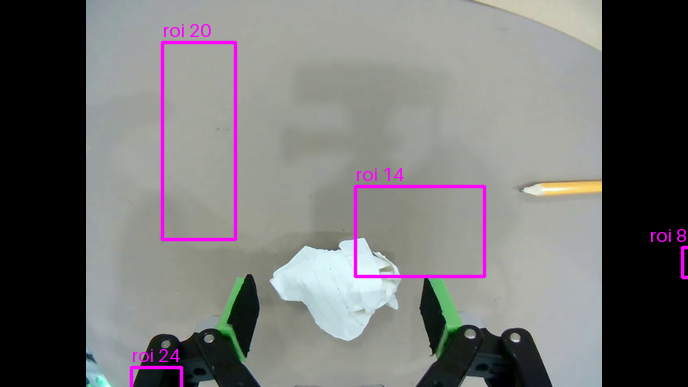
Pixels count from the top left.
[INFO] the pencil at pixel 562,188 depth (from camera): 14.5 cm.
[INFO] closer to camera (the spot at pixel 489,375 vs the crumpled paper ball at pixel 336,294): The spot at pixel 489,375.
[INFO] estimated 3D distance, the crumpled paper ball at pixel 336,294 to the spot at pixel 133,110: 16.4 cm.
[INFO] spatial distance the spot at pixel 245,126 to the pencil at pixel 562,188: 19.0 cm.
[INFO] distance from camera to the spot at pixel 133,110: 14.3 cm.
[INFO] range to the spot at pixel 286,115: 14.5 cm.
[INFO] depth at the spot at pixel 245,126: 14.6 cm.
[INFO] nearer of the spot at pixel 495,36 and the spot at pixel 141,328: The spot at pixel 495,36.
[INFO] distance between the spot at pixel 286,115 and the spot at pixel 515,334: 14.3 cm.
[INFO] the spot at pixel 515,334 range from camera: 8.3 cm.
